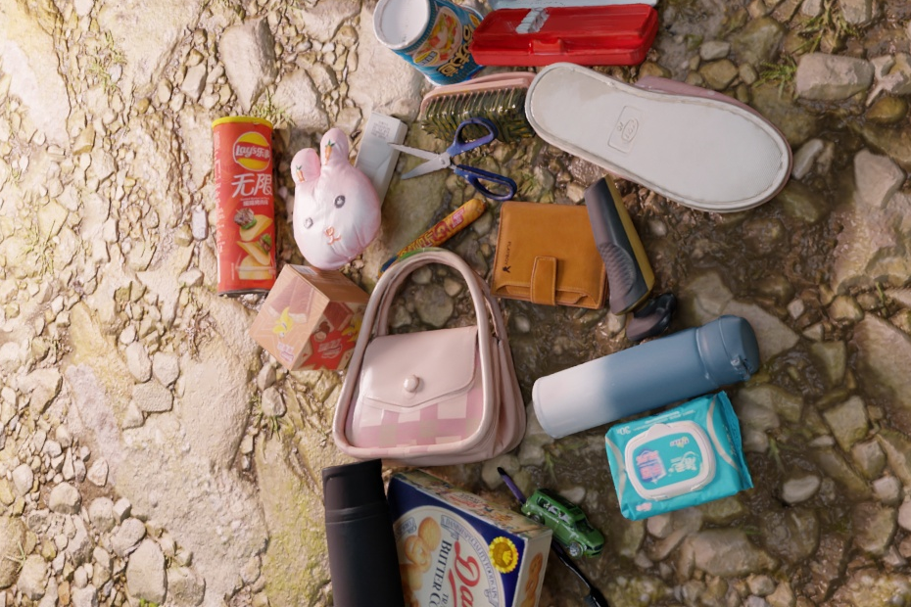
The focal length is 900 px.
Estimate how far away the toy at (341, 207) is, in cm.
102.3
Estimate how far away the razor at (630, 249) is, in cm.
87.7
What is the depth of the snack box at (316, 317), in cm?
101.9
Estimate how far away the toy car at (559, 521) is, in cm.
89.4
